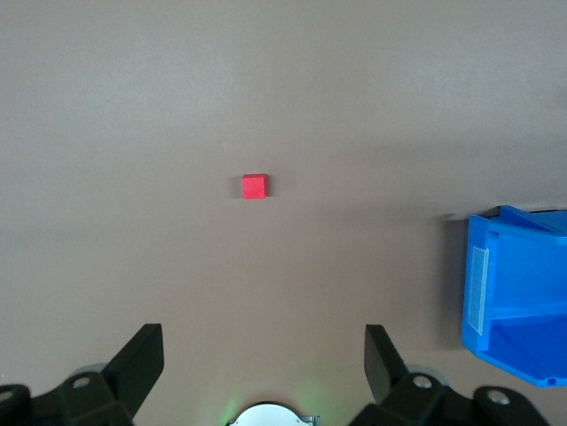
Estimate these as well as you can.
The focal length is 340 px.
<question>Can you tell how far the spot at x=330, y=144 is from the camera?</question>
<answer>22.0 inches.</answer>
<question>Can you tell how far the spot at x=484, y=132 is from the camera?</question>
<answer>21.7 inches.</answer>
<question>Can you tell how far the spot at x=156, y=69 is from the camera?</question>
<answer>20.9 inches.</answer>
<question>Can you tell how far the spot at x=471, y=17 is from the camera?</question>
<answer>20.0 inches.</answer>
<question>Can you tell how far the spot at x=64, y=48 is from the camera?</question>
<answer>20.6 inches.</answer>
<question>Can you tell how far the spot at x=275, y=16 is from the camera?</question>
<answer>20.1 inches.</answer>
